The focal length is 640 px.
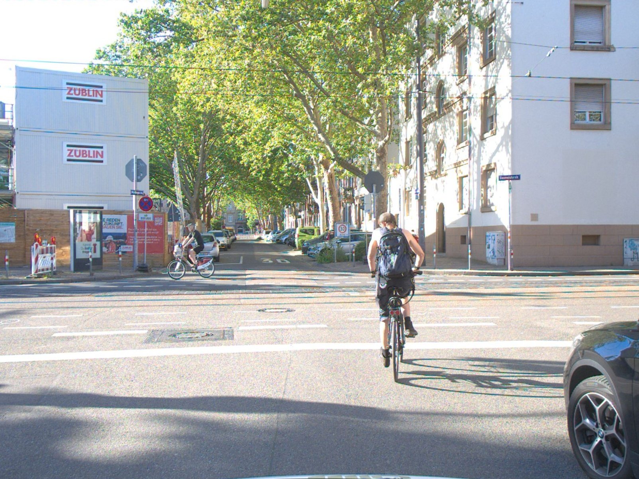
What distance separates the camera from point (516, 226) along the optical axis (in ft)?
86.6

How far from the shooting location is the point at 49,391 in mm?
6760

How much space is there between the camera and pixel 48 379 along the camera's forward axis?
732cm

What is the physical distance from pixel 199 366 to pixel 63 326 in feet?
15.0

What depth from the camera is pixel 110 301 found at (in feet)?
51.6

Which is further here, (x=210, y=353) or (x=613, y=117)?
(x=613, y=117)

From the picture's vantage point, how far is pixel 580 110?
26.9 m

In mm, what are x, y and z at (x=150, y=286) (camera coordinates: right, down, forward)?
(-5209, 1395, 19952)

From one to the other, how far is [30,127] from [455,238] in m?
21.4

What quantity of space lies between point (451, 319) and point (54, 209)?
24.3 meters

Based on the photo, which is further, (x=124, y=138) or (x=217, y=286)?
(x=124, y=138)

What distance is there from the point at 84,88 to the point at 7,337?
76.2 feet

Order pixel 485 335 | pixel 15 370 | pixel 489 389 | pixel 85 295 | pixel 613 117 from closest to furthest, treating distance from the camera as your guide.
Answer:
pixel 489 389 < pixel 15 370 < pixel 485 335 < pixel 85 295 < pixel 613 117

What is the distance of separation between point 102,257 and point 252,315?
641 inches

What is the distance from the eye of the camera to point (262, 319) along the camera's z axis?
1178 centimetres

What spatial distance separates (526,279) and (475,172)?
991 centimetres

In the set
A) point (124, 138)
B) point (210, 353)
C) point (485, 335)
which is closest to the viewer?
point (210, 353)

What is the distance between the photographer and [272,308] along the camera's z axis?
44.5 feet

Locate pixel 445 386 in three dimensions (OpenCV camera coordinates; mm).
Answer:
(1308, 1459, 6678)

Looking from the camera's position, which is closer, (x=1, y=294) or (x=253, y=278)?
(x=1, y=294)

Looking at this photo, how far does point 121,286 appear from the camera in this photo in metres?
20.5

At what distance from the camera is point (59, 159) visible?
30.7 metres

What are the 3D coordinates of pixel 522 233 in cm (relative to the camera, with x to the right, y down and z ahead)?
(832, -25, 2641)
